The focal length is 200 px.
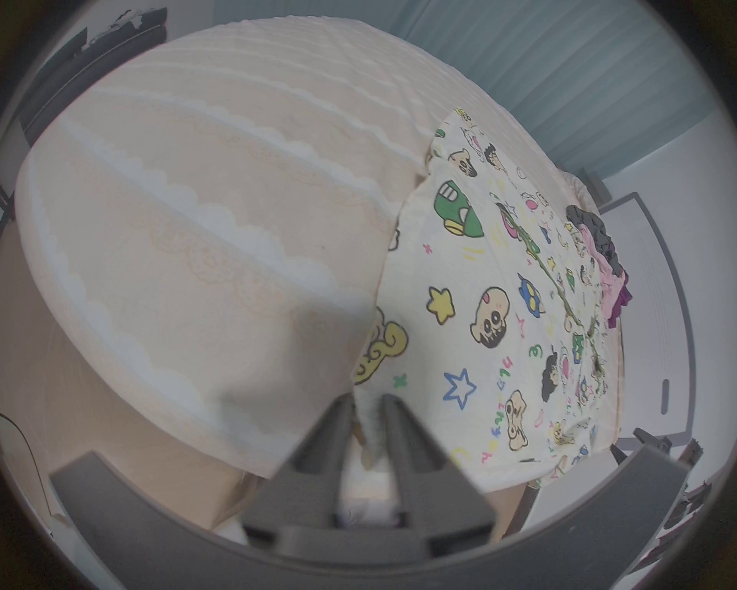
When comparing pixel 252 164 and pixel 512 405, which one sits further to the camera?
pixel 512 405

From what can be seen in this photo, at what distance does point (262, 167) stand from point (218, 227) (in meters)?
0.049

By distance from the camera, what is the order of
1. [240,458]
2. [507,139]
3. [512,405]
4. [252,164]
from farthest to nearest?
1. [507,139]
2. [512,405]
3. [252,164]
4. [240,458]

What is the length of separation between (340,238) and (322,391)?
80mm

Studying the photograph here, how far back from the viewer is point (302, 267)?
97 mm

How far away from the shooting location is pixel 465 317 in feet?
0.389

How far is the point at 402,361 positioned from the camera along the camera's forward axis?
0.090 meters

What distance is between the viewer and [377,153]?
0.142 meters

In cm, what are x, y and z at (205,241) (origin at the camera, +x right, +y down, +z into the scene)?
(-8.1, -2.7, 8.1)

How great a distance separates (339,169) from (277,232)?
66mm

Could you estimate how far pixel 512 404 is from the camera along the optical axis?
0.400ft

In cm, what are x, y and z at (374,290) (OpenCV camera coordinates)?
(0.4, -0.2, 10.6)

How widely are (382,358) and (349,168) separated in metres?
0.126

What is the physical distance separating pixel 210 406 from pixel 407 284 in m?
0.115

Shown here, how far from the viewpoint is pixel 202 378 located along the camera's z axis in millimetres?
66

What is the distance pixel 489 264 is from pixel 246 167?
185mm

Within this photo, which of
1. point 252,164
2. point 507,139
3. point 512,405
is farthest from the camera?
point 507,139

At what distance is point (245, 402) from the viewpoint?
2.81 inches

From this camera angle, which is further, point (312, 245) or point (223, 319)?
point (312, 245)

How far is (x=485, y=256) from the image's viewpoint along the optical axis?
14.1 centimetres

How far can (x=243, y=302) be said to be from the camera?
0.270ft

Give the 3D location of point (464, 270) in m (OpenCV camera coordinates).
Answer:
(0.067, -0.017, 0.129)

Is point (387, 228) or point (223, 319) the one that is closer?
point (223, 319)
